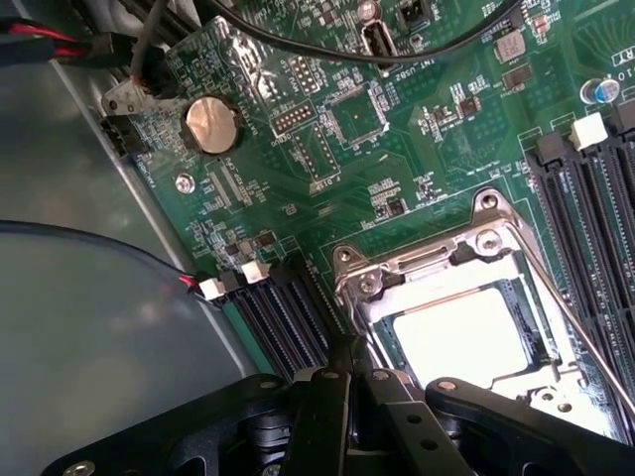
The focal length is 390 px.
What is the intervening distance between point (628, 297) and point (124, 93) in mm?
201

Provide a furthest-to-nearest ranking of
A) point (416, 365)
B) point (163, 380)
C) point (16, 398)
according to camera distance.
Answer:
1. point (416, 365)
2. point (163, 380)
3. point (16, 398)

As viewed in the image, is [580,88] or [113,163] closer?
[580,88]

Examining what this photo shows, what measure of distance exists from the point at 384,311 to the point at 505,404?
0.063 meters

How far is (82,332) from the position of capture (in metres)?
0.117

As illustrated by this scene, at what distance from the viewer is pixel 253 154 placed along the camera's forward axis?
149 mm

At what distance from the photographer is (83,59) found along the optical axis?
11.5cm

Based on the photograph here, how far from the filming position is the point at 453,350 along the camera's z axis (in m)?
0.152

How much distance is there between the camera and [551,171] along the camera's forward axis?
11.6 centimetres

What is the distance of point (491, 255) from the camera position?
0.452ft

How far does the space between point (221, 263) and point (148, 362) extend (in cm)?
5.1

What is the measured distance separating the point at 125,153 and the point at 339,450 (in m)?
0.131

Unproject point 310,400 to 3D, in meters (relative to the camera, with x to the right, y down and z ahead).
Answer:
(-0.002, 0.039, 0.095)

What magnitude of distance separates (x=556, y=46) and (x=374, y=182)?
69 mm

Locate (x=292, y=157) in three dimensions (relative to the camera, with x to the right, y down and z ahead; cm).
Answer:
(-0.9, -3.2, 14.6)

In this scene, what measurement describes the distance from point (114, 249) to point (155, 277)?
0.020 m

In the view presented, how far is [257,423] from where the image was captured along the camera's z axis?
99 millimetres

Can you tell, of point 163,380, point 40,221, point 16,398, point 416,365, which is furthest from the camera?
point 416,365

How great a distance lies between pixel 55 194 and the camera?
0.125 metres

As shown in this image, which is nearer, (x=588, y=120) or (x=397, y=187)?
(x=588, y=120)

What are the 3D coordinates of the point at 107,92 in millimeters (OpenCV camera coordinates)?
(-82, -59, 152)

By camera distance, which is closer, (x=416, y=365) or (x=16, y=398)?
(x=16, y=398)

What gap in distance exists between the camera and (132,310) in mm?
137
